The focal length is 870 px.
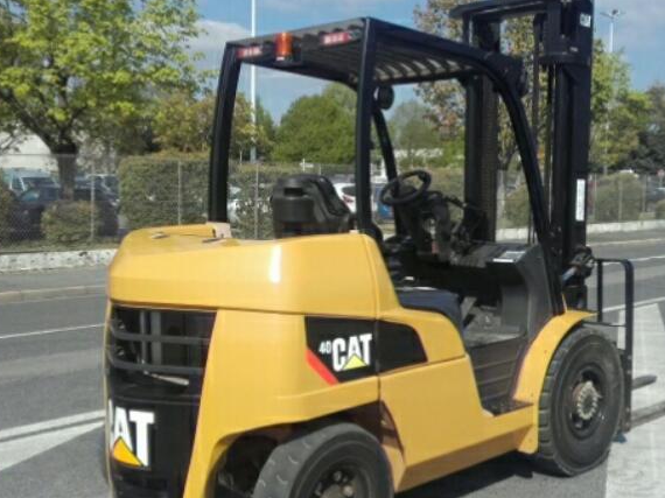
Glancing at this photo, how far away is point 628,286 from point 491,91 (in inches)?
60.8

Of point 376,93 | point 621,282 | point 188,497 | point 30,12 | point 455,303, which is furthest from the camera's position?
point 30,12

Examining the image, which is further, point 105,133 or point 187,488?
point 105,133

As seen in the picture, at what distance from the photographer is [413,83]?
5.31 metres

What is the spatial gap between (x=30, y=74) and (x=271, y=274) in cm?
1739

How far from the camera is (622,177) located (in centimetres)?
3287

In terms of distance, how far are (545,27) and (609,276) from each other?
38.0 ft

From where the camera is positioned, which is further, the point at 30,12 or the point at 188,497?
the point at 30,12

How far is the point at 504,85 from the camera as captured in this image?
15.2 feet

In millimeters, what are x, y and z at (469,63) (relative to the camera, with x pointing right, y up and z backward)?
(719, 973, -4536)

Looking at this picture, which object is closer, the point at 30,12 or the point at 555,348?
the point at 555,348

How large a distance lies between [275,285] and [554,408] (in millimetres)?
2074

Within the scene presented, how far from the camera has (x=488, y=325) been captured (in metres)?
5.05

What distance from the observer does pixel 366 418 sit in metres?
3.96

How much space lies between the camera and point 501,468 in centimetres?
519

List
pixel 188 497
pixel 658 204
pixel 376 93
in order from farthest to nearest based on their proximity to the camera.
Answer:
pixel 658 204, pixel 376 93, pixel 188 497

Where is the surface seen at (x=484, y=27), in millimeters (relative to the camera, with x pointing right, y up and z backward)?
(1022, 1489, -5805)

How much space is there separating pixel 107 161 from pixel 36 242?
7.21 feet

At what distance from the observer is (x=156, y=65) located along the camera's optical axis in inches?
804

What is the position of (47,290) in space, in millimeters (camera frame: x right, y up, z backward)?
(-4597, -678, -14291)

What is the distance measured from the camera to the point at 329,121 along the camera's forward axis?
58141 mm

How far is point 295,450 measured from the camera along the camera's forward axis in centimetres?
359

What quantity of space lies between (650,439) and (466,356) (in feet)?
7.23
